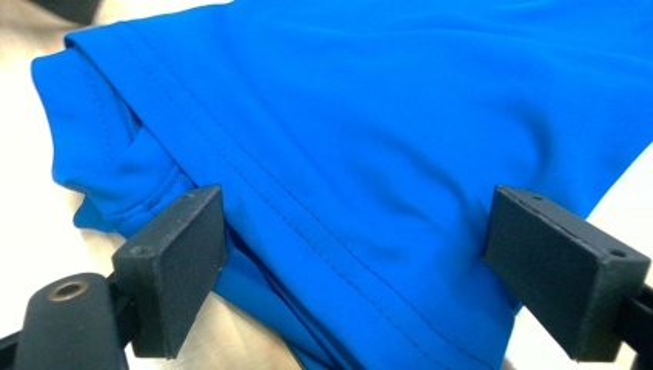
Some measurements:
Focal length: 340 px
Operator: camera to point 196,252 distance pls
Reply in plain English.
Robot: Point 196,252 has a depth from the camera of 8 cm.
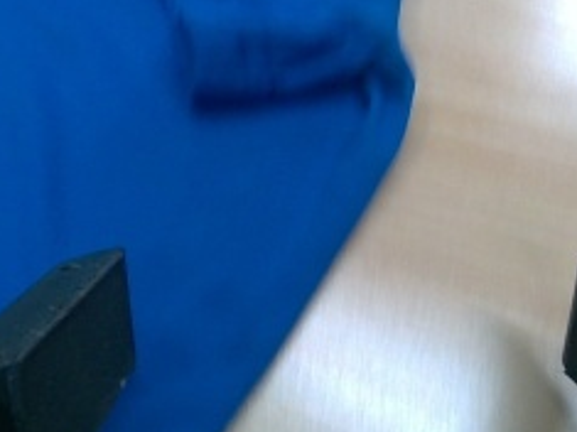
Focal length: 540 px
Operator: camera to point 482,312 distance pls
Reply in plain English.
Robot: Point 482,312 has a depth from the camera of 11 cm.
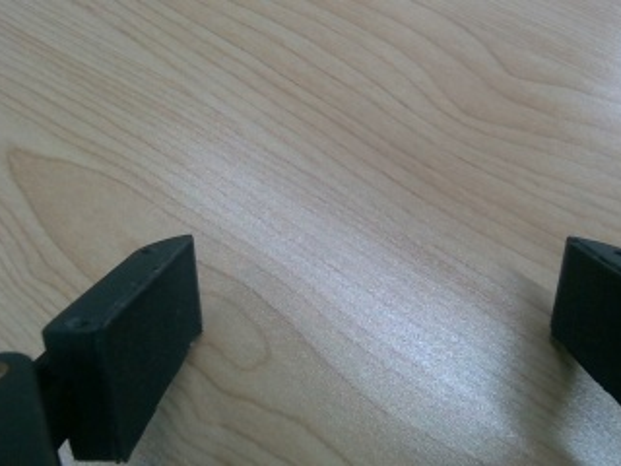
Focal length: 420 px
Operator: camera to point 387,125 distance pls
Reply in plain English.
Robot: Point 387,125 has a depth from the camera of 13 cm.
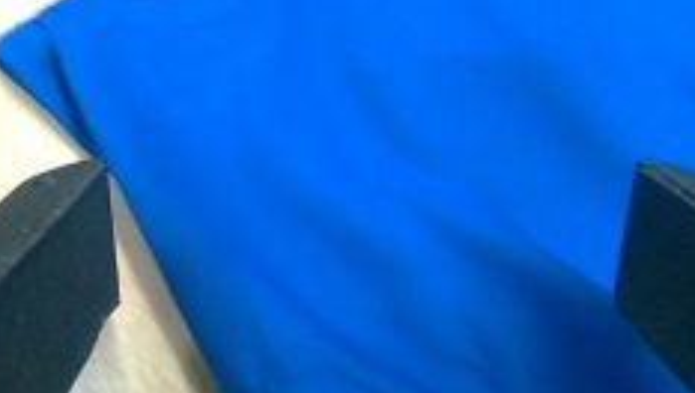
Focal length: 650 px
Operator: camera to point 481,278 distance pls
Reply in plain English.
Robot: Point 481,278 has a depth from the camera of 12 cm.
